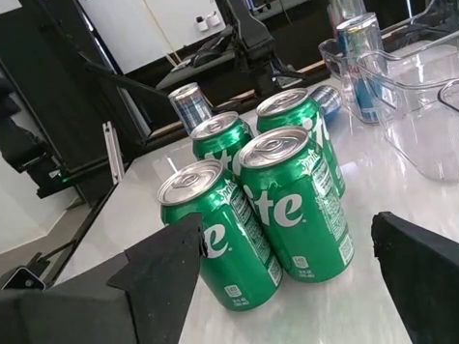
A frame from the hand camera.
[request] How much length does the green can located at (283, 189) have? I need it in inches. Leave out the unit.
[reply] 5.0
[request] The green can located at (283, 189) — how wide is it in reality? I need it in inches. Leave out the unit.
[reply] 2.4
